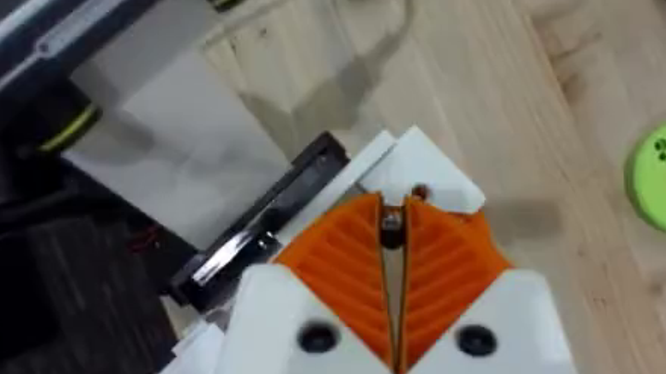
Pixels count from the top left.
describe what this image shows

A white gripper with orange ribbed fingers is over a light wood table, with a black and white device next to it, a bright green round object at the right edge and dark equipment at the left.

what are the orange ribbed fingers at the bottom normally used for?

They're gripper fingers, used to grasp and hold objects.

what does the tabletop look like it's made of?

Light-colored wood

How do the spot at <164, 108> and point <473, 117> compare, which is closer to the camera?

The spot at <164, 108>.

